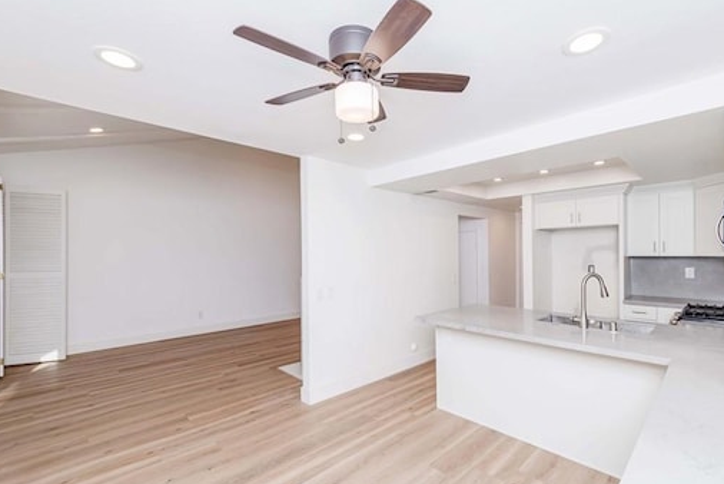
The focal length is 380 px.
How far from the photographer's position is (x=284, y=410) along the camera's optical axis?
11.2 ft

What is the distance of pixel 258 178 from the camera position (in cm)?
739

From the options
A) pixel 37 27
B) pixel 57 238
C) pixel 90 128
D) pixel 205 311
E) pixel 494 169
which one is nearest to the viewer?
pixel 37 27

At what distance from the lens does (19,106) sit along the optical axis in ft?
12.3

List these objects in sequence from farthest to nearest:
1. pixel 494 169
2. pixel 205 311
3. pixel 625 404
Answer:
pixel 205 311 → pixel 494 169 → pixel 625 404

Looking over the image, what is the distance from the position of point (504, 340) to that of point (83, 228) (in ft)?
19.1

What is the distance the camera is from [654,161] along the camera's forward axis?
9.27ft

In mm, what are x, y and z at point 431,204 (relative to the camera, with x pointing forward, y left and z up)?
(4858, -930, 492)

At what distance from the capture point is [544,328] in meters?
2.52

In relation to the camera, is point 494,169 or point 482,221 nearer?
point 494,169

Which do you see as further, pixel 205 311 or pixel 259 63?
pixel 205 311

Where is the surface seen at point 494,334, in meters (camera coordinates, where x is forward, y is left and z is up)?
(2.56, -0.94, -0.65)

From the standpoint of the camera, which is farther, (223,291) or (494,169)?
(223,291)

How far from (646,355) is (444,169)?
204 centimetres

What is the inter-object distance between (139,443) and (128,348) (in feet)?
10.7

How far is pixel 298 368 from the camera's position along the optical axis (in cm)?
459

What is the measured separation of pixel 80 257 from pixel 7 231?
0.80 meters

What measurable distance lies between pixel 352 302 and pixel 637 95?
2.94 metres

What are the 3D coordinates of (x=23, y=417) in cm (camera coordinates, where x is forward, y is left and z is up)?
(347, 288, -151)

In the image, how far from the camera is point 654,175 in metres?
3.35

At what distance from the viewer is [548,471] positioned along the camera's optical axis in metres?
2.29

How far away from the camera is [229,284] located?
22.9 ft

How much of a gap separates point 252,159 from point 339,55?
6.16 metres
